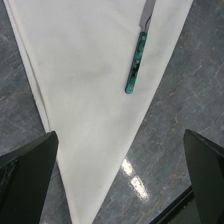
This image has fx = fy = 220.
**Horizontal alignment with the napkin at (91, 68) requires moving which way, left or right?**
Left

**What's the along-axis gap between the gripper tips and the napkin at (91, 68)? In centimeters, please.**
19.7 cm

